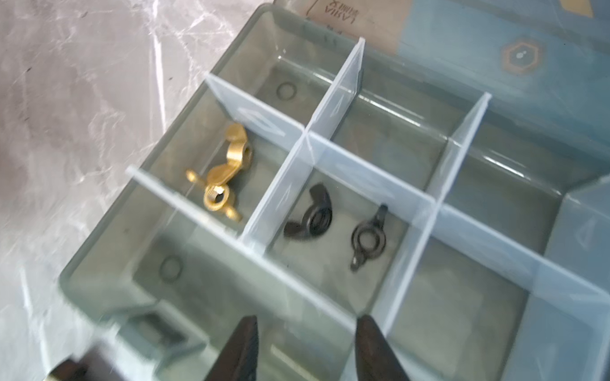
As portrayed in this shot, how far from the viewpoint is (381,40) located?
23.0 centimetres

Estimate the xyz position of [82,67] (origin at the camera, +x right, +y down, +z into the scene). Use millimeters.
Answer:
(-194, -101, 254)

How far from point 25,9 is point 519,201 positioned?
0.45 meters

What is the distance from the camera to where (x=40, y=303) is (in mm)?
209

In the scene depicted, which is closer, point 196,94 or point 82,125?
point 196,94

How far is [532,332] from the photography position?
16.3 cm

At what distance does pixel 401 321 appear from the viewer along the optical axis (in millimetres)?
183

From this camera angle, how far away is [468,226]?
142 millimetres

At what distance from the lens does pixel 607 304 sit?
0.413 ft

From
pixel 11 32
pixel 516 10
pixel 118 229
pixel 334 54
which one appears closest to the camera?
pixel 118 229

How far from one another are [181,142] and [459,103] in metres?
0.17

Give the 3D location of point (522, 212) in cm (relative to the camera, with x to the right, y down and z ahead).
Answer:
(13.4, 1.2, 18.8)

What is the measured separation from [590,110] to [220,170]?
253mm

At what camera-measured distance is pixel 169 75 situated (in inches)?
9.58

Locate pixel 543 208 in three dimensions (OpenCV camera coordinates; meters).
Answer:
(0.147, 0.010, 0.187)

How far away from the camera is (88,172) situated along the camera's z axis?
22.9 centimetres

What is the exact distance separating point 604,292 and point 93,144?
0.31 metres

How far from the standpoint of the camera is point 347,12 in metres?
0.22

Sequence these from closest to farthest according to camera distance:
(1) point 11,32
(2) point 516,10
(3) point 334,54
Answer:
(3) point 334,54, (2) point 516,10, (1) point 11,32

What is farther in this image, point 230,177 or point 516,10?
point 516,10

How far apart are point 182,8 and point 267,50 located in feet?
0.36

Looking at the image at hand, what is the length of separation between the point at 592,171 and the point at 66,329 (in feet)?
1.06

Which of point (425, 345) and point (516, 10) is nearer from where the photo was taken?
point (425, 345)
